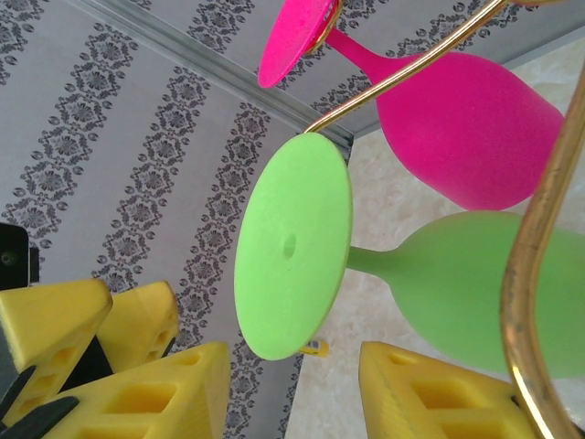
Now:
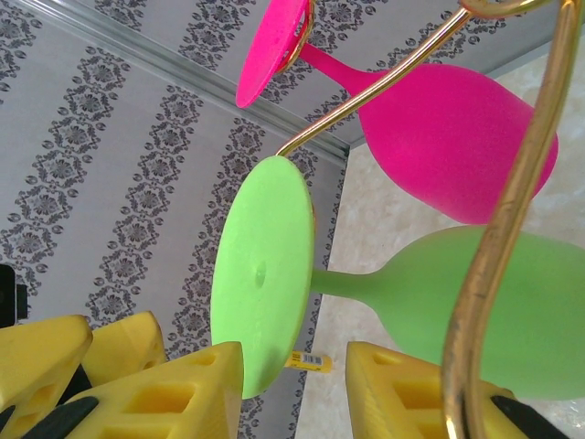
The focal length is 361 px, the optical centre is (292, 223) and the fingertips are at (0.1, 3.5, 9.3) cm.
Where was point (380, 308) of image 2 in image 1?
[396, 286]
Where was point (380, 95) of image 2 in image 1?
[405, 81]
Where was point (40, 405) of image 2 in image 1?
[59, 367]
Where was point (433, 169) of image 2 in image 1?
[449, 156]
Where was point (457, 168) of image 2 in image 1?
[471, 155]
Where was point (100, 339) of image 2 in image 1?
[117, 306]
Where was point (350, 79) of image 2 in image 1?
[372, 65]
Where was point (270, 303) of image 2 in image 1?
[301, 272]
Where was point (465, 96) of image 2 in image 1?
[484, 84]
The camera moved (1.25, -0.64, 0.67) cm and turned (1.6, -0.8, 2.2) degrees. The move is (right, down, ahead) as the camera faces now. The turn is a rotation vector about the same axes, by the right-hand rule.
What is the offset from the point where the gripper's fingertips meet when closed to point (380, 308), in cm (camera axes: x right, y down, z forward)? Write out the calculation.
Match in image 1: (396, 286)
Lens distortion: small
Corrected for the turn = (396, 286) rotated by (-1.6, 0.8, -2.2) degrees = (405, 293)
Disparity in x = 405 - 380 = 25 px
Pixels from centre = 405 - 292 = 113 px
Depth = (focal length * move right - pixels from centre * move ahead) / disparity = (361 * 1.25 - 113 * 0.67) / 25 = (451.25 - 75.71) / 25 = 375.54 / 25 = 15.0 cm
Right of the camera = (x - centre x) * depth / focal length = (380 - 292) * 15.0 / 361 = 3.7 cm
Down from the camera = (y - centre y) * depth / focal length = (308 - 223) * 15.0 / 361 = 3.5 cm
Offset = (right, down, depth) - fingertips = (3.7, 3.5, 15.0) - (0.1, 3.5, 9.3) = (3.6, 0.0, 5.7) cm
Would the fingertips close on that exact spot? no
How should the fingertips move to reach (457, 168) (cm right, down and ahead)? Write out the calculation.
Match in image 1: (471, 155)
Lens distortion: small
Corrected for the turn = (471, 155) rotated by (-1.6, 0.8, -2.2) degrees = (474, 158)
Disparity in x = 474 - 457 = 17 px
Pixels from centre = 474 - 292 = 182 px
Depth = (focal length * move right - pixels from centre * move ahead) / disparity = (361 * 1.25 - 182 * 0.67) / 17 = (451.25 - 121.94) / 17 = 329.31 / 17 = 19.4 cm
Right of the camera = (x - centre x) * depth / focal length = (457 - 292) * 19.4 / 361 = 8.9 cm
Down from the camera = (y - centre y) * depth / focal length = (168 - 223) * 19.4 / 361 = -3.0 cm
Offset = (right, down, depth) - fingertips = (8.9, -3.0, 19.4) - (0.1, 3.5, 9.3) = (8.8, -6.5, 10.1) cm
Would the fingertips close on that exact spot? no
